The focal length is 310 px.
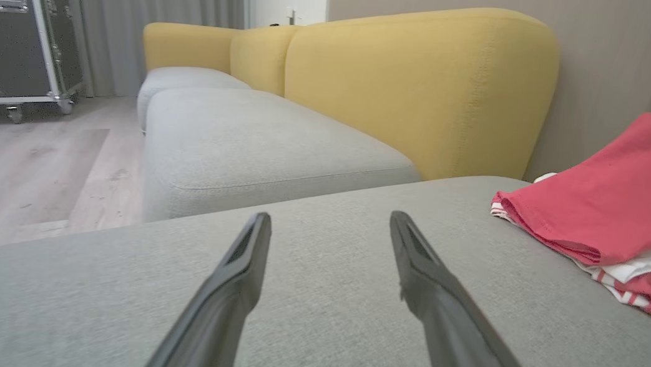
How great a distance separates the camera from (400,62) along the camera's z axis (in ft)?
2.602

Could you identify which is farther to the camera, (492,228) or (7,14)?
(7,14)

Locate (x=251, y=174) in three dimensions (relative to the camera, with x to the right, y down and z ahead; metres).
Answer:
(-0.123, -0.016, 0.513)

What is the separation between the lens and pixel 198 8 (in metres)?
3.023

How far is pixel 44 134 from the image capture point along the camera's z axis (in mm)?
1699

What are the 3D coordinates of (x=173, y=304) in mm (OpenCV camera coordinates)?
(-96, 76, 187)

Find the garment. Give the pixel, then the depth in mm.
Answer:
(615,196), 292 mm

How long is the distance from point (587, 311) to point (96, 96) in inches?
144.05

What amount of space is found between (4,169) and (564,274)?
1842 millimetres

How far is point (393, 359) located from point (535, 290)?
0.143 meters

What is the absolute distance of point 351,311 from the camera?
0.193 metres

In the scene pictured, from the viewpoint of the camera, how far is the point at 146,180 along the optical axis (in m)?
0.564

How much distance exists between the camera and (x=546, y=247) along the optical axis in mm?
296

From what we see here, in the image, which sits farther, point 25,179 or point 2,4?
point 2,4

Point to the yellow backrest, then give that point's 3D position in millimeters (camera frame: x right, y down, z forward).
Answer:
[428,84], at (240, -230, 713)

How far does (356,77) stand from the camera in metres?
0.972

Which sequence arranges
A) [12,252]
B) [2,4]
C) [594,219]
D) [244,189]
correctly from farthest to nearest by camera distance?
[2,4]
[244,189]
[594,219]
[12,252]

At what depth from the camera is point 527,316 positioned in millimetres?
201

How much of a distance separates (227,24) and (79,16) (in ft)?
4.201
